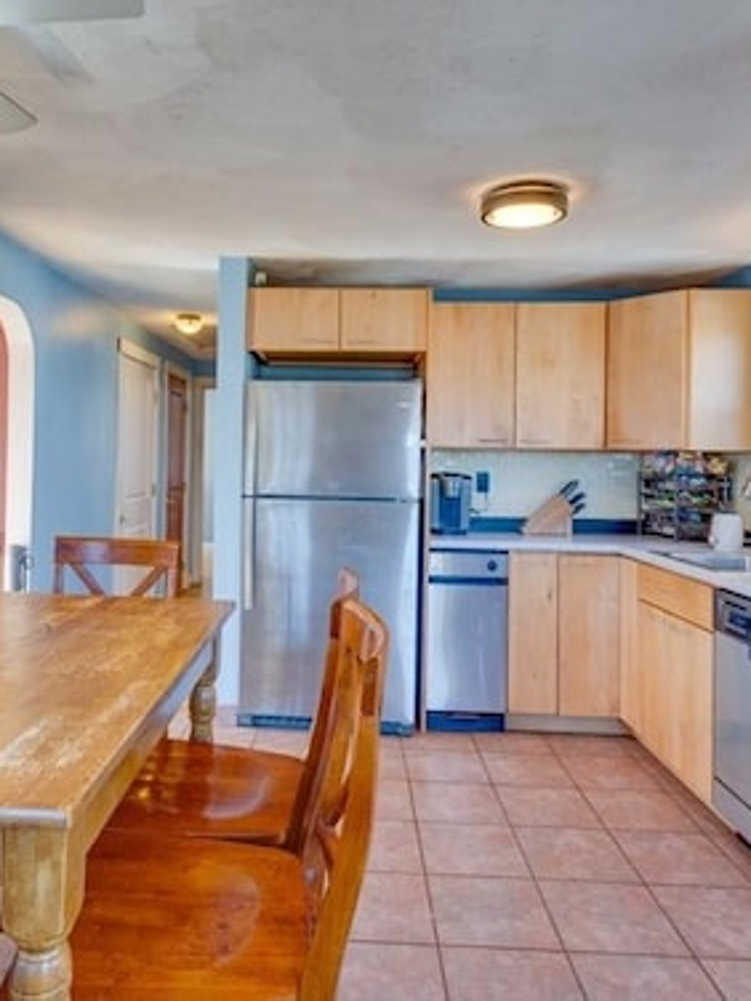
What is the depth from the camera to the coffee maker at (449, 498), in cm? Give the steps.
Edge pixels: (451, 471), (451, 534)
Real size across the view ≈ 31.5 cm
Size in pixels = 534 − 471 = 63 px
Focal length ≈ 790 px
Depth = focal length × real size / size in pixels = 790 × 31.5 / 63 = 395.0 cm
